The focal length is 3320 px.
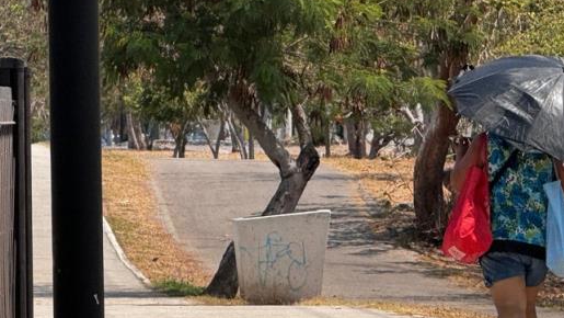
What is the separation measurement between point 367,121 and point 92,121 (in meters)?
31.0

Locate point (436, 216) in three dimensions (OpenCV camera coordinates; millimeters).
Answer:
(2710, 1009, 58327)

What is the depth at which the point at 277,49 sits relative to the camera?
35.9 meters

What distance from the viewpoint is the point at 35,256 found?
1919 inches

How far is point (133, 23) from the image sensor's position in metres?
36.5

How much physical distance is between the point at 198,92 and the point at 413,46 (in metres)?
3.05

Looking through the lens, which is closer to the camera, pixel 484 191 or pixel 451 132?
pixel 484 191

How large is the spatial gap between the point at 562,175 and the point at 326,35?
17501mm

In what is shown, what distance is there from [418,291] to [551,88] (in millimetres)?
27513

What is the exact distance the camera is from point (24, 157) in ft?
45.1

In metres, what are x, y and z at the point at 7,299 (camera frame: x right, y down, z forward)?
(-1.06, 0.54, 12.80)

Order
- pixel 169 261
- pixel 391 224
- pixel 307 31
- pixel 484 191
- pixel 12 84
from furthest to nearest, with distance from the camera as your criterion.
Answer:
1. pixel 391 224
2. pixel 169 261
3. pixel 307 31
4. pixel 484 191
5. pixel 12 84

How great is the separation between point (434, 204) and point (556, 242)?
132 ft

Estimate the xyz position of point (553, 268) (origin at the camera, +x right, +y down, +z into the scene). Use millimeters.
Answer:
(1506, 604, 18425)

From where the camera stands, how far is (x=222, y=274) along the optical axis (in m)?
38.7

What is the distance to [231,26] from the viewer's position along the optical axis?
1393 inches

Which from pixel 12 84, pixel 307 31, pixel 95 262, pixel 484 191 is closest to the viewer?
pixel 95 262

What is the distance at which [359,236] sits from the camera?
60012mm

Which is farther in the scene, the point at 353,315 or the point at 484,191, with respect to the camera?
the point at 353,315

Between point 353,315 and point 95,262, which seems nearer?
point 95,262

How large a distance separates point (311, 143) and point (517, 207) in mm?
21042

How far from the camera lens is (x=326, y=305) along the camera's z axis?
33791mm

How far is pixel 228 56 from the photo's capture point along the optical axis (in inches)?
1399
